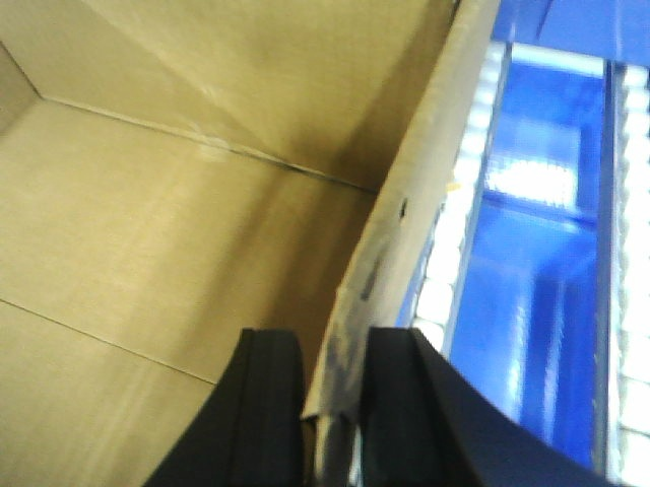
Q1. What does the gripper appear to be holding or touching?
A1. The gripper appears to be holding a tan edge that looks like the wall of a cardboard box.

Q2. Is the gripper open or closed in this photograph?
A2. Mostly closed, around a thin edge

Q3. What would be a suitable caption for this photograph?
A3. A close view shows dark gripper fingers at a tan edge, with a blue surface and rows of white pieces to the right.

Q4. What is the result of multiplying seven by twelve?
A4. Seven multiplied by twelve equals eighty-four.

Q5. Is the point at (389, 401) at a shallower depth than the carton near (152, 204)? Answer in JSON.
A5. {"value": true}

